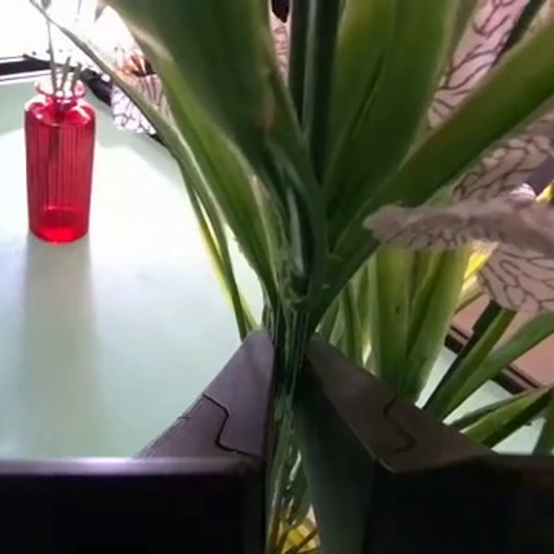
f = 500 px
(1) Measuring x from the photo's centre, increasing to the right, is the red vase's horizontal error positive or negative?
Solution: negative
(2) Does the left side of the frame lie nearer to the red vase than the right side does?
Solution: yes
